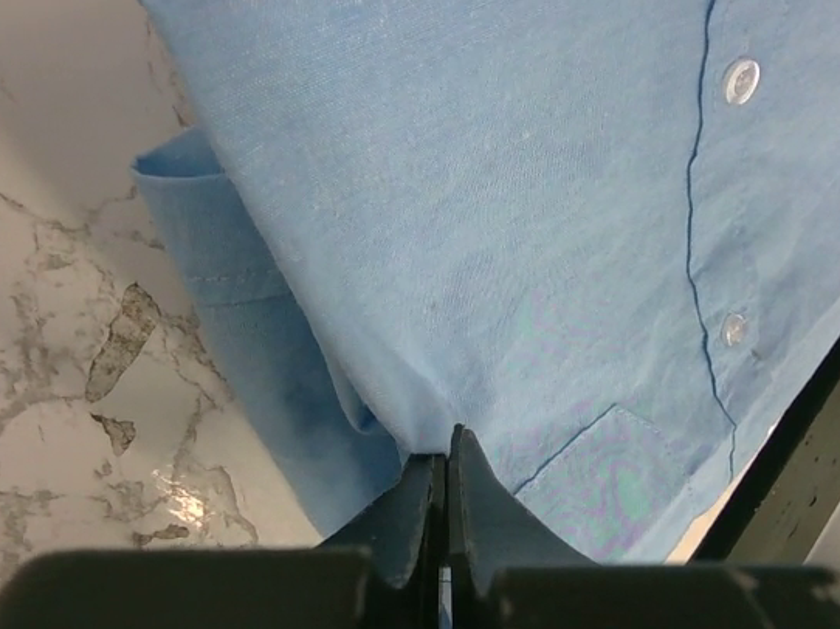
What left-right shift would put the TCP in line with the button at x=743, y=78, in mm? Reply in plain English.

Relative to the jaws, the side-to-side position of the button at x=743, y=78 is 90 mm to the right.

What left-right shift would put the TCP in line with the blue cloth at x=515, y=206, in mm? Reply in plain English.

Relative to the jaws, the side-to-side position of the blue cloth at x=515, y=206 is 17 mm to the right.

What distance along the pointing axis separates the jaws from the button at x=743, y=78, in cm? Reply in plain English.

Along the tool axis, the button at x=743, y=78 sits beyond the tool tip by 10.3 cm.

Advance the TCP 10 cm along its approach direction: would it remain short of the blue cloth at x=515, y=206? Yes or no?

no

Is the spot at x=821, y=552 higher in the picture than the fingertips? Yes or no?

No.

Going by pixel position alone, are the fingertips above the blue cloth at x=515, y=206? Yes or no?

No.

